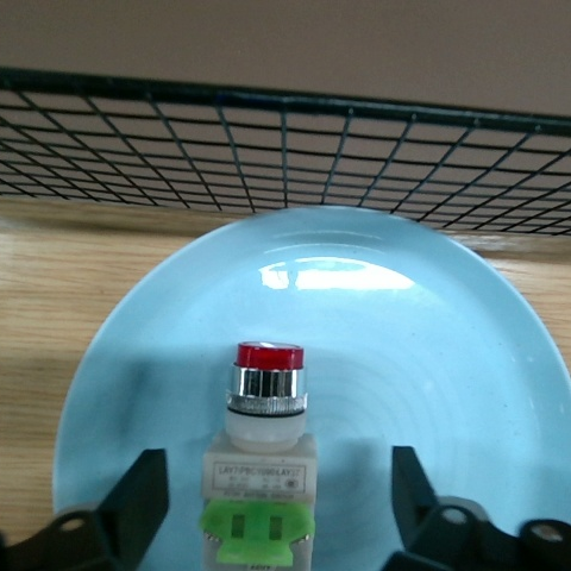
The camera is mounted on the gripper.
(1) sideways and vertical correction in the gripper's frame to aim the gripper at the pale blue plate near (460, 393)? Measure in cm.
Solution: Shift 6.9 cm right and 2.1 cm up.
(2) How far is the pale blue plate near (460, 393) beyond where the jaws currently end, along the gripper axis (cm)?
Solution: Around 1.7 cm forward.
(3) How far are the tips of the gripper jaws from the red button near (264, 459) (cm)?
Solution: The gap is 1.9 cm.
